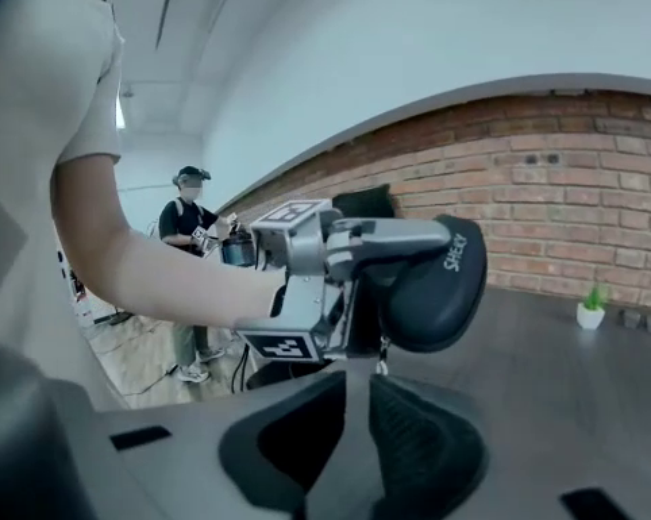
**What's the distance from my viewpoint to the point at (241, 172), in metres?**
1.886m

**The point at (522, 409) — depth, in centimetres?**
14.9cm

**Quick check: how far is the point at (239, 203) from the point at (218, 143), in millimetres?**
1025mm

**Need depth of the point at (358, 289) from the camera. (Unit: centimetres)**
17.5cm

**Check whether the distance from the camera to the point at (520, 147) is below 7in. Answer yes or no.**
no

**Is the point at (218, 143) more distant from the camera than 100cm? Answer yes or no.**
yes

